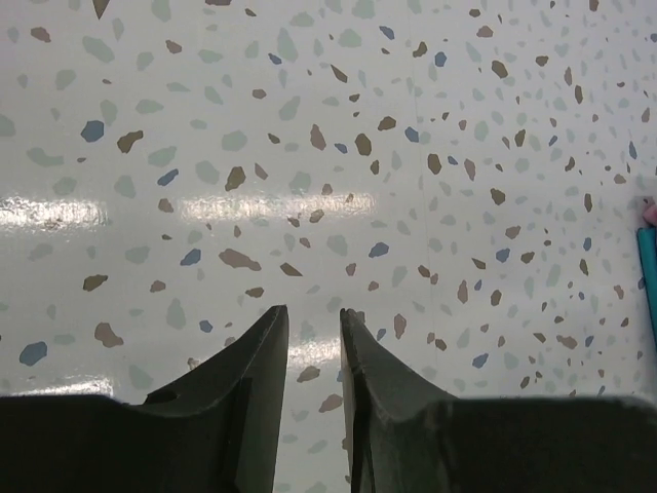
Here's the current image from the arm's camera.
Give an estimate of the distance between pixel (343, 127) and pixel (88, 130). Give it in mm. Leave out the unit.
182
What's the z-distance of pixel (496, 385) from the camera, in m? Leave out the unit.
0.376
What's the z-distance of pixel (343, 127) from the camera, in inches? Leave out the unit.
12.9
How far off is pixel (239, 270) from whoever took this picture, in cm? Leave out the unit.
29.2
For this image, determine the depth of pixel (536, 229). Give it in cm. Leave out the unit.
40.3
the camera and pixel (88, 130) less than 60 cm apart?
Yes
